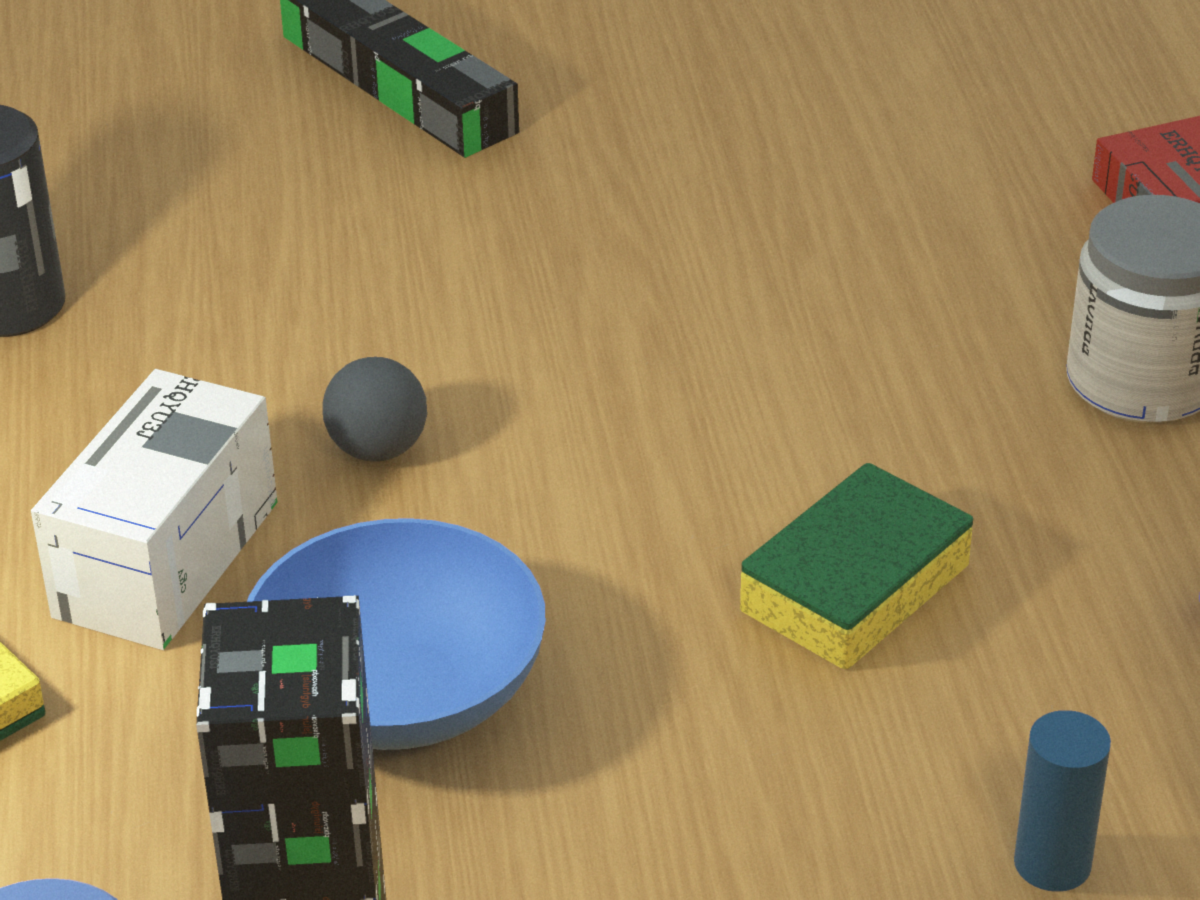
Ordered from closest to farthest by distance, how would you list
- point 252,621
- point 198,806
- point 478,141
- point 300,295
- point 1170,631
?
point 252,621 → point 198,806 → point 1170,631 → point 300,295 → point 478,141

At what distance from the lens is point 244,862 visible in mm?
1099

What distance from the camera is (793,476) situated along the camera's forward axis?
145.7 cm

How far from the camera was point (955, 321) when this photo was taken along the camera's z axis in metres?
1.564

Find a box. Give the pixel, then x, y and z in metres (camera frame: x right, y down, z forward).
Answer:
[156,508], at (-0.218, 0.029, 1.329)

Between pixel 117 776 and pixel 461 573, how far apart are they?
7.84 inches

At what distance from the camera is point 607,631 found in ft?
4.477

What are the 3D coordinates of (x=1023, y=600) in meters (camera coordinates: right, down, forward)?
(0.216, 0.077, 1.379)

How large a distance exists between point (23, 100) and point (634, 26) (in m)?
0.409

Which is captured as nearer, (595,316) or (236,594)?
(236,594)

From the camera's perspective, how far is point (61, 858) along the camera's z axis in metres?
1.250

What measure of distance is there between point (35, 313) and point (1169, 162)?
26.82 inches

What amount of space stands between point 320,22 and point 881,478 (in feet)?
1.889

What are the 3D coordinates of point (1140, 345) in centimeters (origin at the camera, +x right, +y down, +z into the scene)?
(29.1, -5.6, 145.1)

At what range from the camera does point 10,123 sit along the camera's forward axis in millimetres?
1513

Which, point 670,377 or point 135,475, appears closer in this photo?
point 135,475

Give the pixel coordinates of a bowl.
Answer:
[424,620]

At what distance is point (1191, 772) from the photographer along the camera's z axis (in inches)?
50.56

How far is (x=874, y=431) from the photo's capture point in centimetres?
148.7
